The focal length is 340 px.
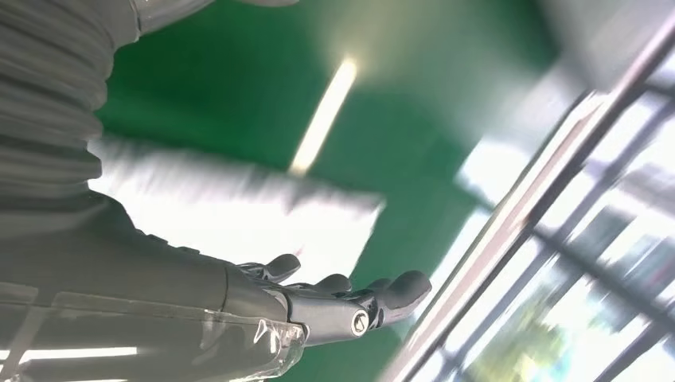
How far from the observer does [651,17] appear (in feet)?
1.56

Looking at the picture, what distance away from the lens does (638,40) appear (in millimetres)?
499

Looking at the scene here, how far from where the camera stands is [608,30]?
0.45 m

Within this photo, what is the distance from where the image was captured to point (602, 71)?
0.51 m

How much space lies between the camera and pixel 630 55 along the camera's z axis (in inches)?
20.33
